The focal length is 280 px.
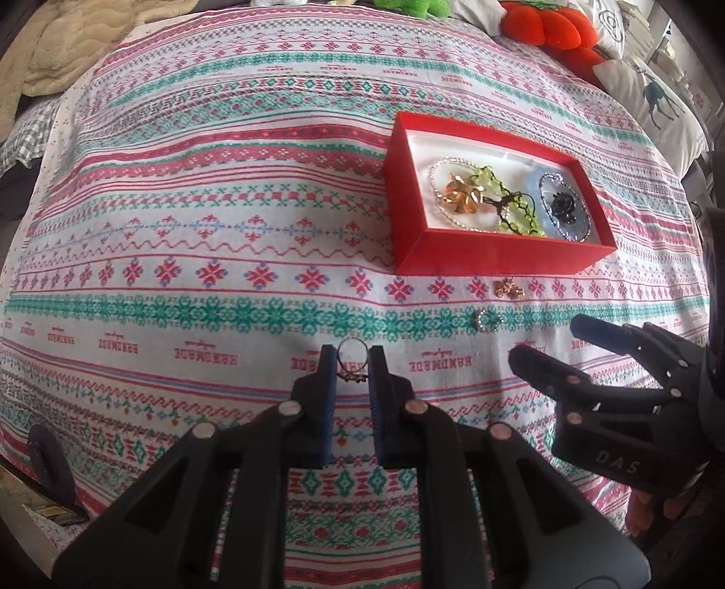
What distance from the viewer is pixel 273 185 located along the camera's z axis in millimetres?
172

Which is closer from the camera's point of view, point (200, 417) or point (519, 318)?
point (200, 417)

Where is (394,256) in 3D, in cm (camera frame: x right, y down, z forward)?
(2.8, -1.9, 17.7)

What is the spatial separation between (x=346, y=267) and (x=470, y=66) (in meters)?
0.336

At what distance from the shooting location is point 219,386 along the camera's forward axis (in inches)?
5.28

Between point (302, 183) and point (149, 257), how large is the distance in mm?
110

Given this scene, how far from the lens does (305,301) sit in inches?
5.77

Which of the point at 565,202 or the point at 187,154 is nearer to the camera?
the point at 565,202

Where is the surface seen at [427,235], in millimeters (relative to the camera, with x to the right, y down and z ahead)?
(37, -24, 128)

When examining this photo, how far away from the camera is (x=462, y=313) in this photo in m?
0.168

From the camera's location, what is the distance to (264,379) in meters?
0.138

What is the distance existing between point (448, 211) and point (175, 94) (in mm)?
285

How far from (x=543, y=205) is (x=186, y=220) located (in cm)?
24.2

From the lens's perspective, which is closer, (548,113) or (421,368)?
(421,368)

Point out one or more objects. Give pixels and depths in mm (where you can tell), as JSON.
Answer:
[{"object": "black clip", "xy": [562, 206], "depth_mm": 159}, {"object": "patterned bed cover", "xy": [181, 227], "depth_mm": 149}, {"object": "green beaded bracelet", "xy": [503, 200]}, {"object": "small gold ring", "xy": [351, 351]}, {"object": "red box", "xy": [499, 261], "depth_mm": 159}]

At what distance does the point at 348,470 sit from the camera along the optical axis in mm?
125

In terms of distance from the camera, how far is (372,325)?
15.6cm

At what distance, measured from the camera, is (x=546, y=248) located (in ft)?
0.466
